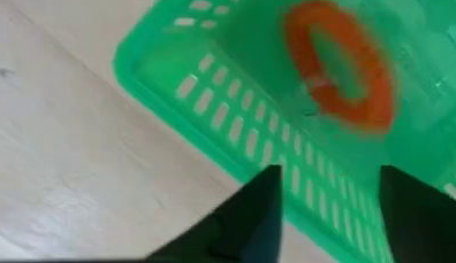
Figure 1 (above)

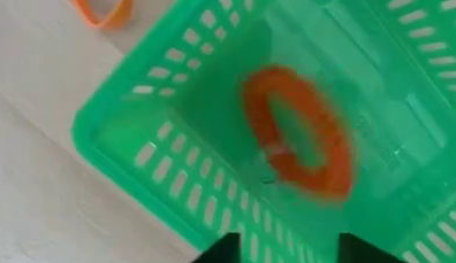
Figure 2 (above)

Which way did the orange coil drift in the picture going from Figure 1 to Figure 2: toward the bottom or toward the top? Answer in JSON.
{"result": "toward the bottom"}
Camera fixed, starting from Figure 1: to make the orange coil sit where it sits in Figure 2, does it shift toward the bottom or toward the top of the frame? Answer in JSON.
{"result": "toward the bottom"}
